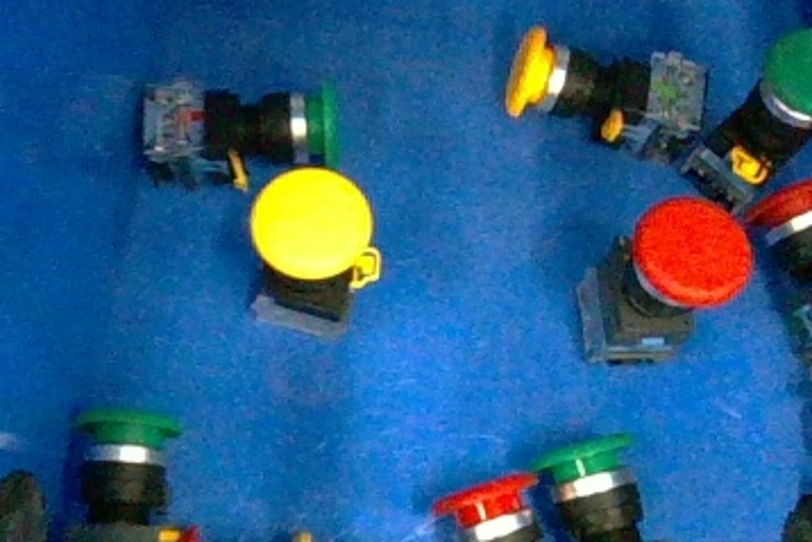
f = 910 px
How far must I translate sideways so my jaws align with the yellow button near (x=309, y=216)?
left 1.4 cm
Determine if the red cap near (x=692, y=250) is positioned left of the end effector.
no
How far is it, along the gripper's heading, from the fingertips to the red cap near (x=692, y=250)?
around 16.8 cm
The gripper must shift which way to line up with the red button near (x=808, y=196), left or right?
right
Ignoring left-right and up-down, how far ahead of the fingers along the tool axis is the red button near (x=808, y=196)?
around 22.1 cm
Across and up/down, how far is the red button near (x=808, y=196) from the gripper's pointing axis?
right 16.3 cm, down 5.8 cm
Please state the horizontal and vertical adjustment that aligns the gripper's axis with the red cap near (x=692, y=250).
right 10.2 cm, down 5.3 cm
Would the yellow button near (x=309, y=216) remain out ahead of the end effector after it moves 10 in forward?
no
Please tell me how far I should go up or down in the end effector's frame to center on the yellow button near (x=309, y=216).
down 5.0 cm
